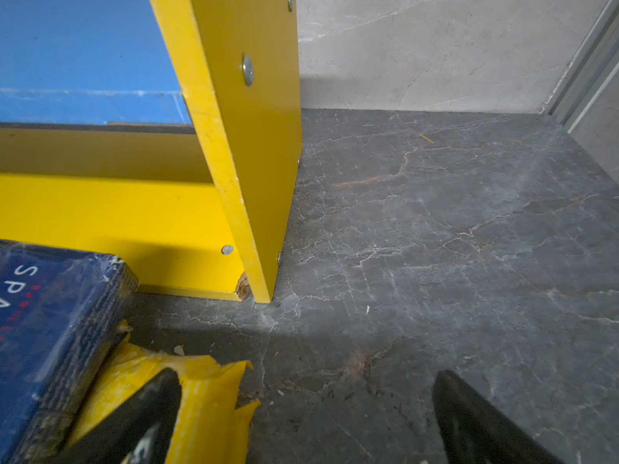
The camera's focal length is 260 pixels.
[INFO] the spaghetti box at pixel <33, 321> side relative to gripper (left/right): Left
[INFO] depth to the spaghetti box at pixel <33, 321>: 5 inches
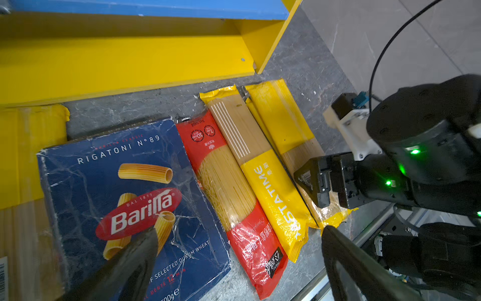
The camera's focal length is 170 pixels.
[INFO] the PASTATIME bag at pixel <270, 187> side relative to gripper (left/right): Right
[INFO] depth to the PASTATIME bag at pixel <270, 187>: 11 inches
